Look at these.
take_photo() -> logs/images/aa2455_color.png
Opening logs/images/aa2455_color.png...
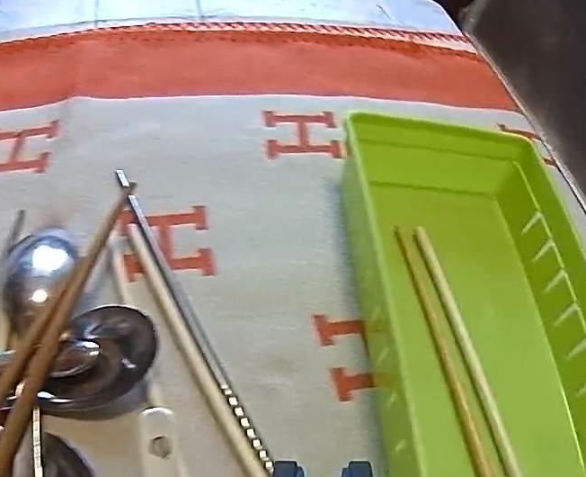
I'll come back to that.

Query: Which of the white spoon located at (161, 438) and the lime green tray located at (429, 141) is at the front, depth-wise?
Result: The white spoon
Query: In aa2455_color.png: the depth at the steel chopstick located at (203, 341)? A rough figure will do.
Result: Roughly 241 mm
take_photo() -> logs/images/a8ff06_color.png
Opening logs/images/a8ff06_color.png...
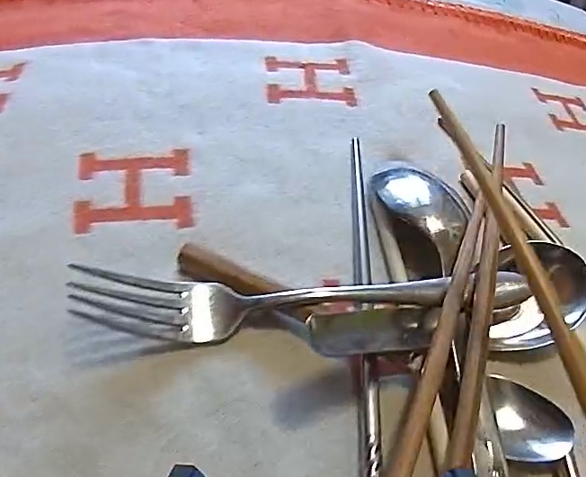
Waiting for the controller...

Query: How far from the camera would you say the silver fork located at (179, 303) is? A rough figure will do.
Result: Roughly 175 mm
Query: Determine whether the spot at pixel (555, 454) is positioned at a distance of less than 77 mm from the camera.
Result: No
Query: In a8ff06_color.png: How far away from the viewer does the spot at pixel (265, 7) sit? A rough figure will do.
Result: Roughly 335 mm
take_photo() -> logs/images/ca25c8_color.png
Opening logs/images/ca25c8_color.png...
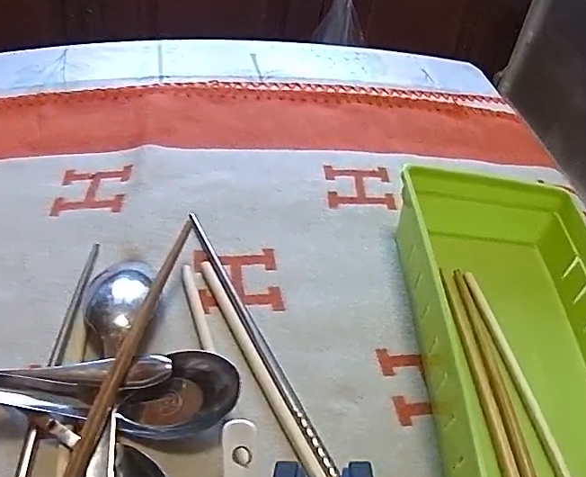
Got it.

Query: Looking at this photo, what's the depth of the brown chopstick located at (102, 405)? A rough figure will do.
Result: Roughly 219 mm
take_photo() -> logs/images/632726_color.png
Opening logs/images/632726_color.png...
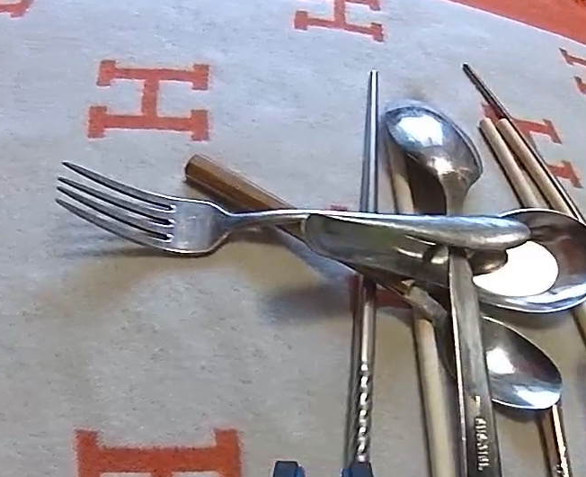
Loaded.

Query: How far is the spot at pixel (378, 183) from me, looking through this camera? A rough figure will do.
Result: Roughly 210 mm
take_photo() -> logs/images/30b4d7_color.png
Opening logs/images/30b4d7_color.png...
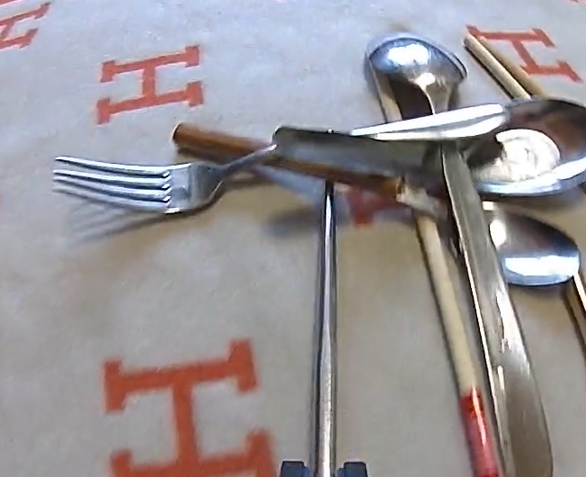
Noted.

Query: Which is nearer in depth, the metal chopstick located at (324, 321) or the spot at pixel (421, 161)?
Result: The metal chopstick located at (324, 321)
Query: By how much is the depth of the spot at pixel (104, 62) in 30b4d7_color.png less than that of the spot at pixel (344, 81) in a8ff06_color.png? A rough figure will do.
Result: 45 mm
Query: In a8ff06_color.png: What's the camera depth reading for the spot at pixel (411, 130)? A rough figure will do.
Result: Roughly 270 mm
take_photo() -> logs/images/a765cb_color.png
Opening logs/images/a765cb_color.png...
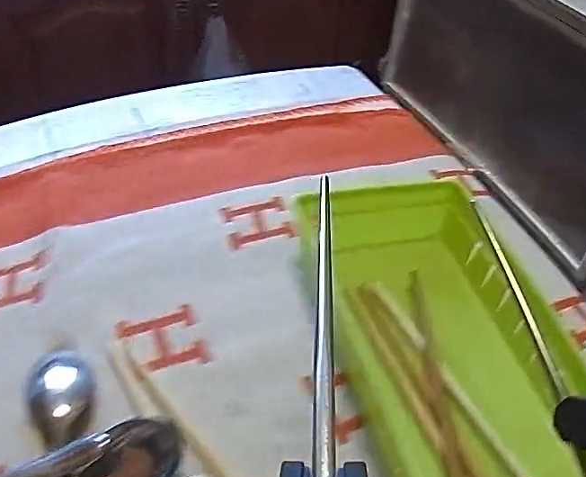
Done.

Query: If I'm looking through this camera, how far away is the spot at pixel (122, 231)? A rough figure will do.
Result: Roughly 375 mm
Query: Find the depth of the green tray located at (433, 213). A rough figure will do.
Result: Roughly 375 mm
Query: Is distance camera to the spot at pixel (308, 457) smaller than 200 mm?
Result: No
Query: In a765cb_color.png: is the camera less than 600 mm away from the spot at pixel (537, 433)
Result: Yes
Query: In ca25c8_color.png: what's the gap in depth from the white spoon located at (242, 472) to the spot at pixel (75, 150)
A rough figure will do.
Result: Roughly 171 mm
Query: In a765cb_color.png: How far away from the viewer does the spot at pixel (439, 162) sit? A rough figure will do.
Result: Roughly 466 mm
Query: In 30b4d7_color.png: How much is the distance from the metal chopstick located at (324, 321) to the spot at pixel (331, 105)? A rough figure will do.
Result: Roughly 98 mm
